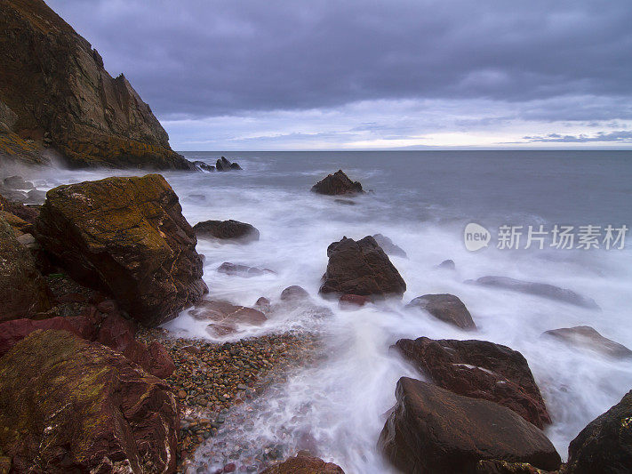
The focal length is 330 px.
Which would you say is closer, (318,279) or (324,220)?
(318,279)

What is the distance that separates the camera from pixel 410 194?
2753 cm

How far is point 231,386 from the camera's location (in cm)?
409

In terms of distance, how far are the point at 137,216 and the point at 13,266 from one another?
1.60 metres

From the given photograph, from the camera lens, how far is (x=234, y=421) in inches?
142

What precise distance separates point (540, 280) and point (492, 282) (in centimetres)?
216

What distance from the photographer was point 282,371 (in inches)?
181

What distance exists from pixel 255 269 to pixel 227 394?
501 centimetres

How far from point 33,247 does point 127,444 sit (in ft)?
13.5

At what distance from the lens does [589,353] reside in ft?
19.6

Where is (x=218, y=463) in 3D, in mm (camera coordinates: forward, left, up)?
(3122, 939, -2172)

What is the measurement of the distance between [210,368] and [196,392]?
0.50 metres

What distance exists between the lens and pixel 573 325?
24.0 feet

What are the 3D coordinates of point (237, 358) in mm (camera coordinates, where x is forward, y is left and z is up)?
(4658, 1120, -1738)

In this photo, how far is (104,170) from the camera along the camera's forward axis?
25.5 meters

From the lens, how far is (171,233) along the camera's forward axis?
591 centimetres

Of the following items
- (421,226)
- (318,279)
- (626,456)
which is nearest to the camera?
(626,456)

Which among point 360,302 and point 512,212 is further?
point 512,212

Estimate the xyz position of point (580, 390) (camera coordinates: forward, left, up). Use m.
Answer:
(5.09, -3.99, -2.32)

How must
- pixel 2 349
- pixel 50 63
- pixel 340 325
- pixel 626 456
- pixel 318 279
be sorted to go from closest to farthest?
1. pixel 626 456
2. pixel 2 349
3. pixel 340 325
4. pixel 318 279
5. pixel 50 63

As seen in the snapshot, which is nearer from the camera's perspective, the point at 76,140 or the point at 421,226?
the point at 421,226

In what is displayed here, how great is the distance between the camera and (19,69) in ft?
83.8

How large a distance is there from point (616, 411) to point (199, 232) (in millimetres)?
10699
